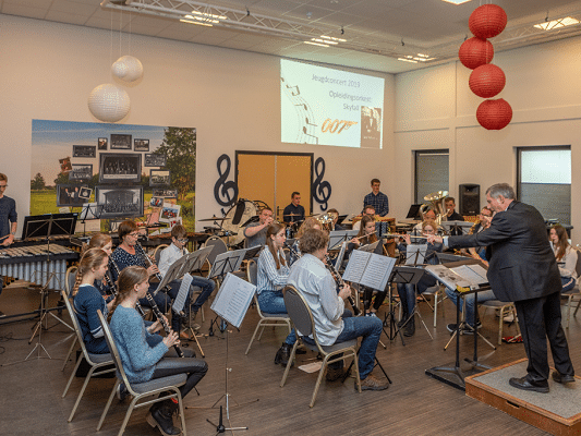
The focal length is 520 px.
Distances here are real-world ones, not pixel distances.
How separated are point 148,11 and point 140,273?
5.40 metres

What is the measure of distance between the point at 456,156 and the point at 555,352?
7.69m

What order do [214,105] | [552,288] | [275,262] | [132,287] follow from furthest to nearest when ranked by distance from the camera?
1. [214,105]
2. [275,262]
3. [552,288]
4. [132,287]

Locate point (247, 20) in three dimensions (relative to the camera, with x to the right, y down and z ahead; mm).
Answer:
(-728, -3389, 8874)

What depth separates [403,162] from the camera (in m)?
12.9

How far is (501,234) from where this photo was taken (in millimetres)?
4127

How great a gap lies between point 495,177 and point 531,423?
7.64 metres

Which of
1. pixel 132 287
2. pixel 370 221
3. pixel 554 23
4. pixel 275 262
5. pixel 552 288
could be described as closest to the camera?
pixel 132 287

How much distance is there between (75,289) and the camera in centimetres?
431

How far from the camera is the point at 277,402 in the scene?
4246 millimetres

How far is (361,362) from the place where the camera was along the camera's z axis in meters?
4.52

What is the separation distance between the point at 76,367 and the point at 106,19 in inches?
246

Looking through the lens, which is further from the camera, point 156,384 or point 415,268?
point 415,268

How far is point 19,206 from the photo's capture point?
27.6 ft

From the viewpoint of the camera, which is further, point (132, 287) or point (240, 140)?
point (240, 140)

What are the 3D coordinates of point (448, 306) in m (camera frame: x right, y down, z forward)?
(2.29, 1.29, 7.53)

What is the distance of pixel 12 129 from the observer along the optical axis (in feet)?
27.2

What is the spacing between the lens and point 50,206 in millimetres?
8629

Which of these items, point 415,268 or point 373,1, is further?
point 373,1

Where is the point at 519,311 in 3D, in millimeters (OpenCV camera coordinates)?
(1891, 770, 4283)

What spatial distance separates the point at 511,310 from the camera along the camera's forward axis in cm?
617

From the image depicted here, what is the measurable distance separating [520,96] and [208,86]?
6.13 metres

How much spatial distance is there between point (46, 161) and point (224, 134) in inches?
131
